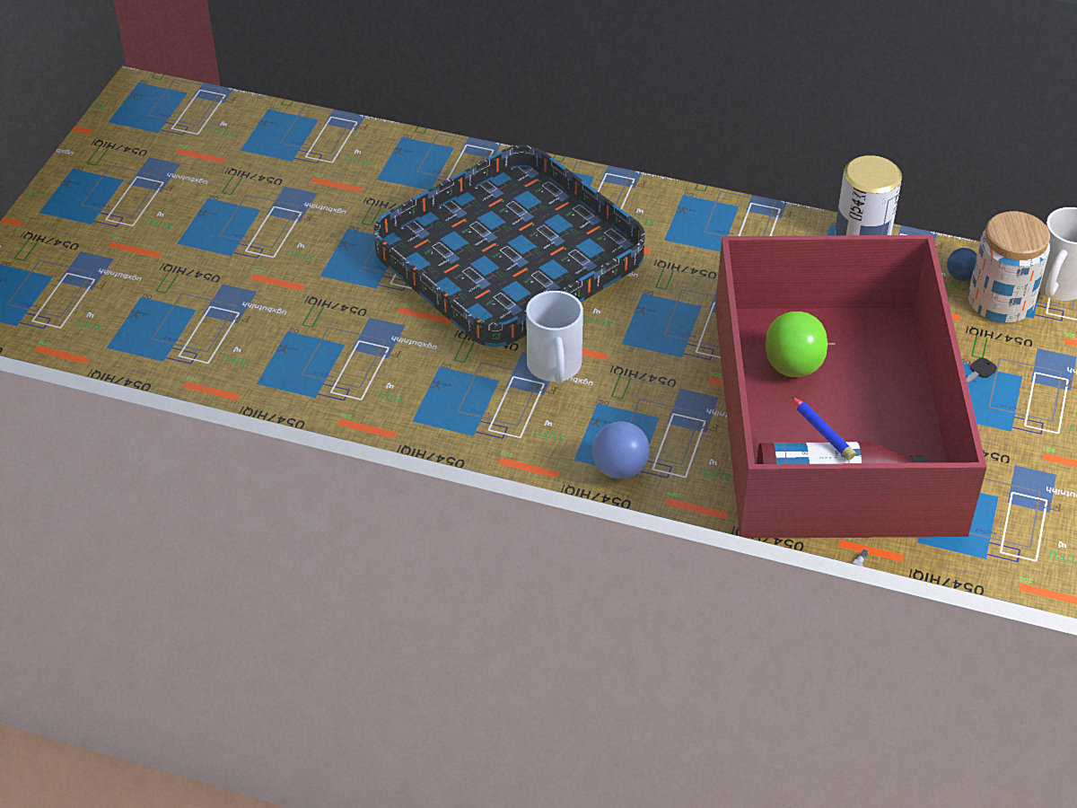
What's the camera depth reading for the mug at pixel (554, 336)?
Its depth is about 2.22 m.
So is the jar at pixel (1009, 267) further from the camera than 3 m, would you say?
no
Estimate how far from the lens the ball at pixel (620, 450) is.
Approximately 2.12 m.
